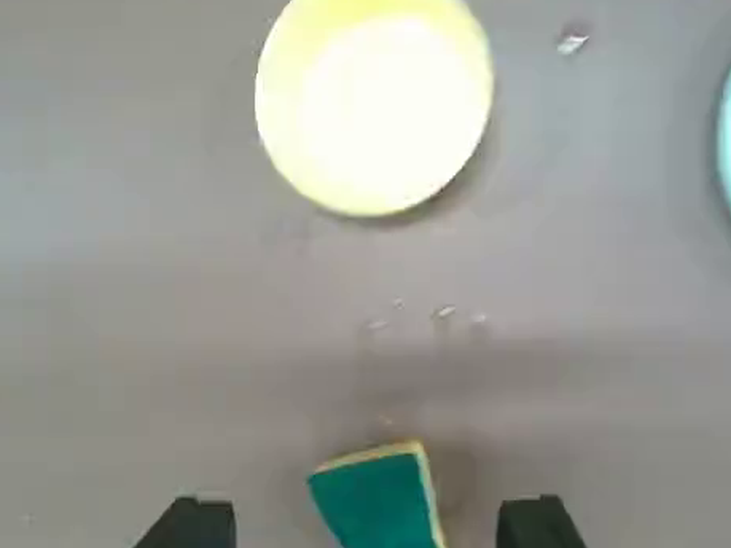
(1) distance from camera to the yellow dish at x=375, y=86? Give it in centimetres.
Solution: 35.4cm
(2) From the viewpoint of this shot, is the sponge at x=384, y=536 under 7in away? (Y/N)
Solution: N
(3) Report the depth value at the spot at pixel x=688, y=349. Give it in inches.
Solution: 13.1in
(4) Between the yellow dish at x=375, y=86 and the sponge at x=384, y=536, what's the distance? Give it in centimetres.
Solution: 25.8cm
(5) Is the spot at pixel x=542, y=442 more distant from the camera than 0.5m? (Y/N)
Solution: N
